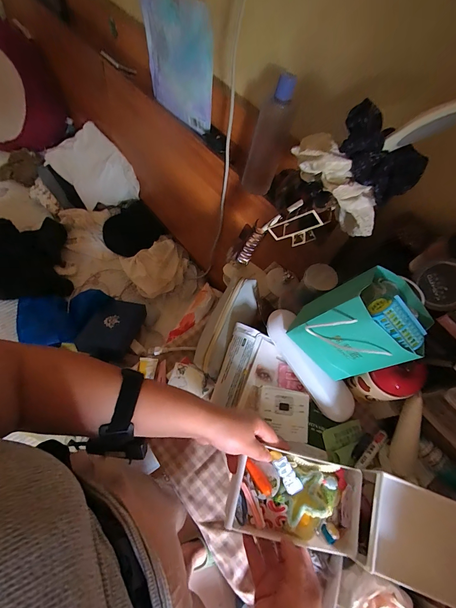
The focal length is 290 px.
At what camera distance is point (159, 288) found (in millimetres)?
936

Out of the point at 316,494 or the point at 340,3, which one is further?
the point at 340,3

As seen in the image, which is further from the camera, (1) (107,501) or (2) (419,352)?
(2) (419,352)

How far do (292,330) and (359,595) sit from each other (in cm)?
32.4

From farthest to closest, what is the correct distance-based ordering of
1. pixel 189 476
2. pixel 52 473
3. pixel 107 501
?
pixel 189 476, pixel 107 501, pixel 52 473

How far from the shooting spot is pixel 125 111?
3.114 feet

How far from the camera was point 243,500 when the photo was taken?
0.36 metres

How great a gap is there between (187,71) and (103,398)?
738 millimetres

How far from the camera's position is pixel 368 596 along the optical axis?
1.082 ft

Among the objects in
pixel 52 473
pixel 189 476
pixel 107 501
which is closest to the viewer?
pixel 52 473

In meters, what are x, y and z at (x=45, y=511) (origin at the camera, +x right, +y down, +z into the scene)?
(-0.111, 0.126, 0.175)

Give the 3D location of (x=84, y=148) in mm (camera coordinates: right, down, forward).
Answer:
(-521, -562, 1045)

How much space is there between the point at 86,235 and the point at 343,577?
109.3cm

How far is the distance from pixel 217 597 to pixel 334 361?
103.2 centimetres

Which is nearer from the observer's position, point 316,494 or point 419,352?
point 419,352

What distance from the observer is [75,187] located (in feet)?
3.42

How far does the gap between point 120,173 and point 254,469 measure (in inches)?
39.44

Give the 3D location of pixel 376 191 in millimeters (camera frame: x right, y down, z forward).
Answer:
(187, -141, 364)

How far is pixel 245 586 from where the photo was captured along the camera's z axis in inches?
15.86

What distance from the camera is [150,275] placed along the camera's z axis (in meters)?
0.90

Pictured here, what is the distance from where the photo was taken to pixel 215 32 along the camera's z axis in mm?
568

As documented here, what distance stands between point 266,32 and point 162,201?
58.7 centimetres

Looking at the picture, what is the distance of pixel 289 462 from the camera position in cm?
38.7
